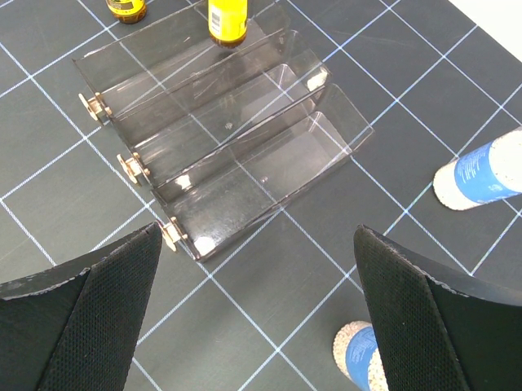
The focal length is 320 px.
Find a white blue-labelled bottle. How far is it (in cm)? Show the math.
Position in the image: (484, 175)
Opposite edges: (473, 151), (498, 199)
Span in pixels = √((498 - 473)² + (199 - 151)²) = 54 px
Physical span ≈ 5.5 cm
Distance from the camera = focal length × physical span / span in pixels = 320 × 5.5 / 54 = 32.6 cm
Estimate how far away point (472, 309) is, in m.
0.07
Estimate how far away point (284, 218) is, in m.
0.36
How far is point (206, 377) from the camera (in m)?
0.32
